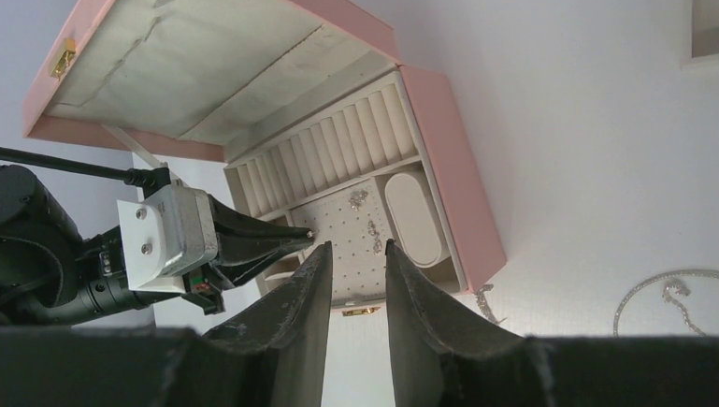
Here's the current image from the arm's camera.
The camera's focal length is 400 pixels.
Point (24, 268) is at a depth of 23.5 centimeters.
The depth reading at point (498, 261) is 33.0 centimeters.
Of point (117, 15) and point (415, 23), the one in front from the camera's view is point (117, 15).
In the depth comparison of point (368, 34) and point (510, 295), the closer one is point (368, 34).
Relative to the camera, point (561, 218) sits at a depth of 31.3 centimeters.
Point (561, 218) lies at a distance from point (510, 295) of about 8.0 centimeters.
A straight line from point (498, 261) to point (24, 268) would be 32.5 centimeters long.
